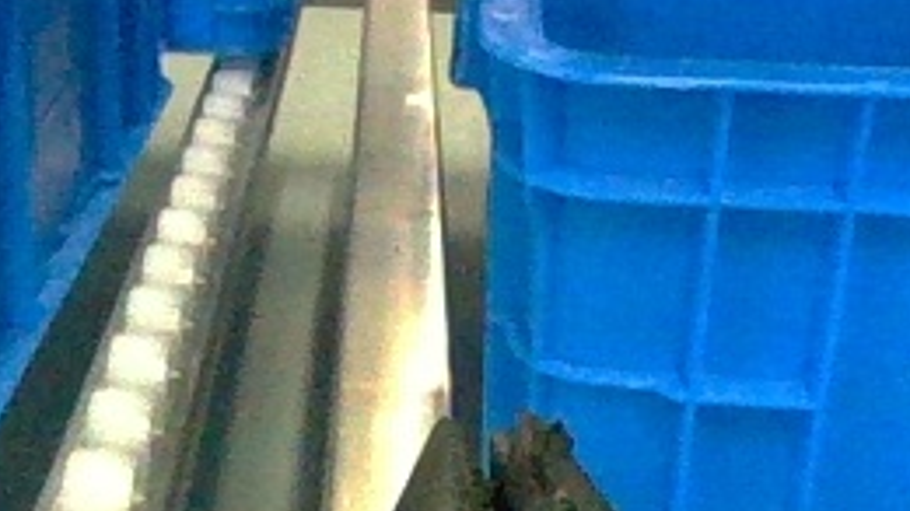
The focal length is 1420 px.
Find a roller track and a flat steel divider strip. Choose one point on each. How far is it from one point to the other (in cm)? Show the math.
Roller track: at (120, 442), depth ≈ 45.4 cm
Flat steel divider strip: at (386, 302), depth ≈ 50.7 cm
Difference in the image plane ≈ 9.5 cm
Depth difference = 50.7 − 45.4 = 5.3 cm
Straight-line distance = √(difference in the image plane² + depth difference²) = √(9.5² + 5.3²) = 10.9 cm
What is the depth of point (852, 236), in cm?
29.4
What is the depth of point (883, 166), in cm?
28.7
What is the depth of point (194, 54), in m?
0.83
